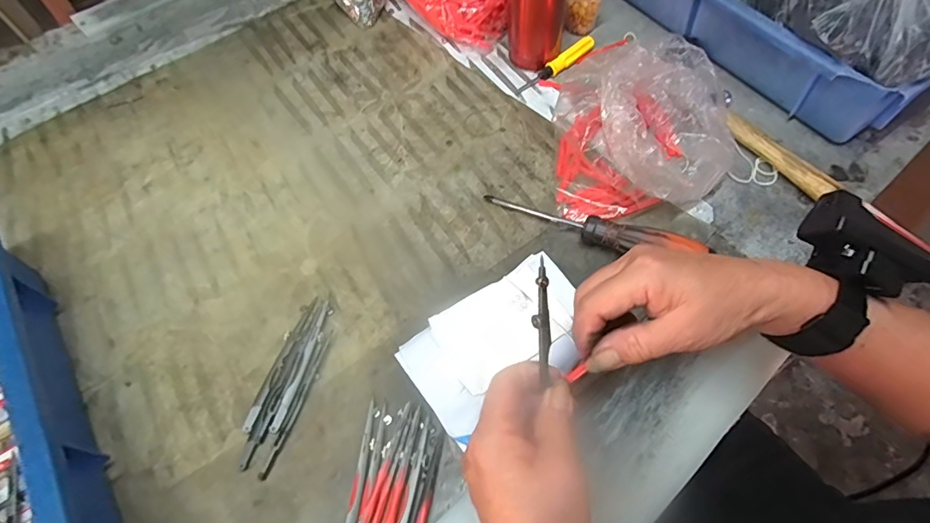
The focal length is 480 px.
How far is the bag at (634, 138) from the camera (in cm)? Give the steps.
Edge pixels: (634, 41), (632, 213)
True size parallel to the image plane: about 15.4 cm
Size in pixels = sqrt((634 - 632)^2 + (213 - 41)^2) = 172 px
Depth = focal length * true size / size in pixels = 480 * 15.4 / 172 = 43.0 cm
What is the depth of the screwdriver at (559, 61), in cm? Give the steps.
Edge pixels: (516, 95), (593, 38)
True size parallel to the image plane: about 10.6 cm
Size in pixels = sqrt((593 - 516)^2 + (95 - 38)^2) = 96 px
Depth = focal length * true size / size in pixels = 480 * 10.6 / 96 = 53.0 cm
